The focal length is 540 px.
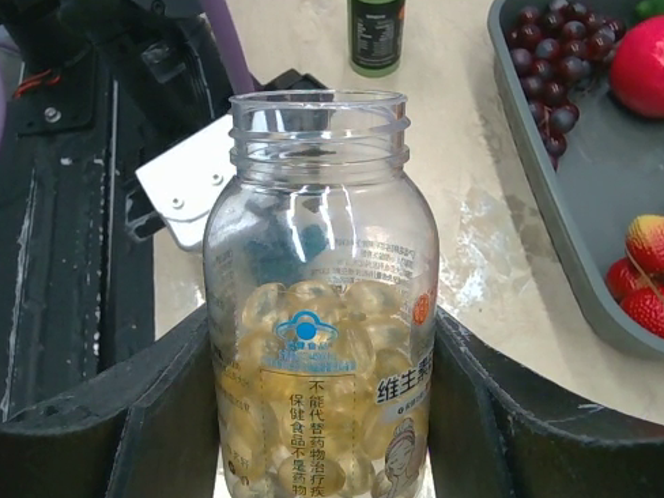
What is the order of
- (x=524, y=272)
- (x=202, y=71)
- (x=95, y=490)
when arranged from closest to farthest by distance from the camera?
(x=95, y=490) < (x=202, y=71) < (x=524, y=272)

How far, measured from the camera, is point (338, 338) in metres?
0.100

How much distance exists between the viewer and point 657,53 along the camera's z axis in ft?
1.343

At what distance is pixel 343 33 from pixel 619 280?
34.5cm

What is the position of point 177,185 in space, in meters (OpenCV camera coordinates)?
(-0.066, -0.027, 0.230)

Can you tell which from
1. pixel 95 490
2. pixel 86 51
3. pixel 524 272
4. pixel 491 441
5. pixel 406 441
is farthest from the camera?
pixel 86 51

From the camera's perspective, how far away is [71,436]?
5.5 cm

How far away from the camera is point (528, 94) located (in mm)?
433

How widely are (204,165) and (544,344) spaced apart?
0.273m

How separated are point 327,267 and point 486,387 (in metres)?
0.034

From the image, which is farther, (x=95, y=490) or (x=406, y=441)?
(x=406, y=441)

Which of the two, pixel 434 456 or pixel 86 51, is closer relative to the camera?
pixel 434 456

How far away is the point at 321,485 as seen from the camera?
4.30 inches

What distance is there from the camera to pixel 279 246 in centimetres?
9.9

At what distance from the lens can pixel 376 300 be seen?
10.1 centimetres

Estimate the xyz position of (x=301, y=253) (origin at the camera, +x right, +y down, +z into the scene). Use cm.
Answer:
(-0.6, 0.1, 9.8)

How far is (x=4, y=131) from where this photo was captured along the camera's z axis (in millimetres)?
480

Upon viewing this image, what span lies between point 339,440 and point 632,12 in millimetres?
549

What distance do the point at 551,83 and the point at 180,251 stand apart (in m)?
0.331

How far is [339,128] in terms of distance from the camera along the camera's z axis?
9.4 centimetres

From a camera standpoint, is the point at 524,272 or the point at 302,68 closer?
the point at 524,272

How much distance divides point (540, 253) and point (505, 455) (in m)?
0.363

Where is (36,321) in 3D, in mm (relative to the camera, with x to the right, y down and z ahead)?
(-222, 55, 398)
